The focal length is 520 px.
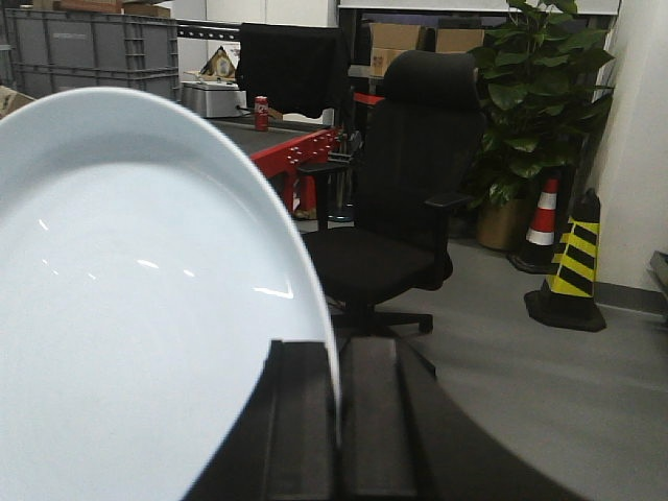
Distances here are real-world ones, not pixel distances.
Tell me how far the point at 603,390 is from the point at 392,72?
1.355 metres

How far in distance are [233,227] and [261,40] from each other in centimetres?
216.4

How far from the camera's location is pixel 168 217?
0.570ft

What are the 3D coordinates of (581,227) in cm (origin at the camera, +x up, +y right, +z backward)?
(2.7, 101.7, -215.8)

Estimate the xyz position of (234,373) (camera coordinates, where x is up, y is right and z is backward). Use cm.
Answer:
(-4.3, -3.1, -16.0)

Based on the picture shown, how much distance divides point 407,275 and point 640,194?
3.987 feet

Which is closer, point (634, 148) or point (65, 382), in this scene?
point (65, 382)

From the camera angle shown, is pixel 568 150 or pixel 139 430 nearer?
pixel 139 430

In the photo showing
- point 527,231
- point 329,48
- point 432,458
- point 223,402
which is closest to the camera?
point 432,458

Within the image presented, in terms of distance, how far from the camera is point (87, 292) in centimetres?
17.7

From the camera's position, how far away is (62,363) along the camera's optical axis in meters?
0.172

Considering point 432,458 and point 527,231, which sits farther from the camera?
point 527,231

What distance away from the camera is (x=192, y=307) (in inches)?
6.56

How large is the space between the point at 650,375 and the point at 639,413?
269 millimetres

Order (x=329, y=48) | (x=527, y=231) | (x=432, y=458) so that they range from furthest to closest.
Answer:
(x=527, y=231), (x=329, y=48), (x=432, y=458)

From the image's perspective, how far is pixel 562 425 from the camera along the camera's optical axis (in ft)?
5.510

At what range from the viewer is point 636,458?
1553 millimetres

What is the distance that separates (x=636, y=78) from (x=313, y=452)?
249.6 cm

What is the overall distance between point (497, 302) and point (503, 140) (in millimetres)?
783

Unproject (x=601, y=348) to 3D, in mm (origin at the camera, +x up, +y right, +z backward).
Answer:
(-461, 1072, -2108)

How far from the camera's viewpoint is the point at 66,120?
0.177m

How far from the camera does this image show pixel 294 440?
0.085 m

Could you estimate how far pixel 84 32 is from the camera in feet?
6.770
